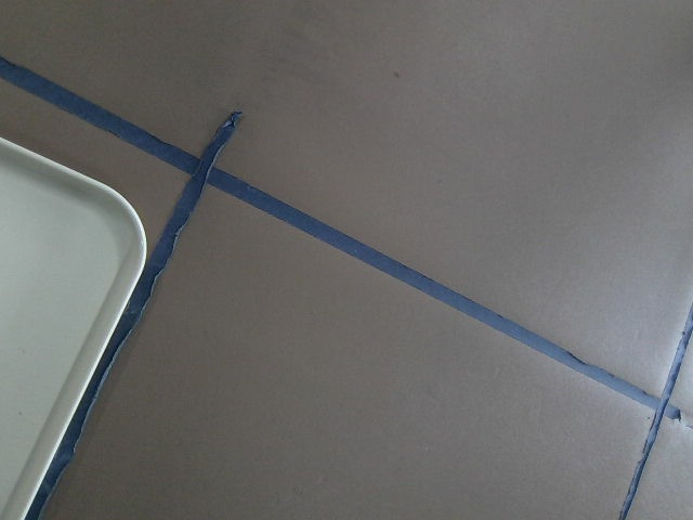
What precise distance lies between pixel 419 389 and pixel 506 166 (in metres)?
0.163

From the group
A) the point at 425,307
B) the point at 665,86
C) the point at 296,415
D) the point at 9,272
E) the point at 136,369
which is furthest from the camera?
the point at 665,86

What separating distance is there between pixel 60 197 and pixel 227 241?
8.5 cm

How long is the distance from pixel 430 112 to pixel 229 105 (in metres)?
0.129

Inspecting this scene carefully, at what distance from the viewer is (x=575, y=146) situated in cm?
37.0

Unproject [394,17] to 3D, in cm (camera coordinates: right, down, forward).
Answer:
(3.0, -15.3, 31.5)

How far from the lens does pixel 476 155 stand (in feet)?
1.116

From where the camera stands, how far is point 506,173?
349 mm

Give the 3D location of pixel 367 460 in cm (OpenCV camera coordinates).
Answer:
(1.3, 12.6, 31.9)

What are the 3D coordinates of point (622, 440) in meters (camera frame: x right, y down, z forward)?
(0.218, 0.141, 0.398)

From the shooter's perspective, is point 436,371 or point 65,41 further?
point 436,371

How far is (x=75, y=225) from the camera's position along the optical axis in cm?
25.3

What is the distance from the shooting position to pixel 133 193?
26.5 cm

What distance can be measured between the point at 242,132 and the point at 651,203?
0.324 m

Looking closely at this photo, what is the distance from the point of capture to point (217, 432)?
0.285m

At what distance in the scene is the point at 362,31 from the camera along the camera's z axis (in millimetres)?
308

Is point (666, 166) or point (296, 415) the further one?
point (666, 166)

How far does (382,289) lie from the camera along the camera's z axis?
319 mm

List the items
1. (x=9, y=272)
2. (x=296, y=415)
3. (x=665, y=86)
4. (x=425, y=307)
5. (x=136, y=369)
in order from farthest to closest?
1. (x=665, y=86)
2. (x=425, y=307)
3. (x=296, y=415)
4. (x=136, y=369)
5. (x=9, y=272)

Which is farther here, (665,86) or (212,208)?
(665,86)

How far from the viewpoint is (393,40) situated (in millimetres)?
315

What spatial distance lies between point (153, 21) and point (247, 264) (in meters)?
0.139

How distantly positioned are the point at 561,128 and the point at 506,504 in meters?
0.273
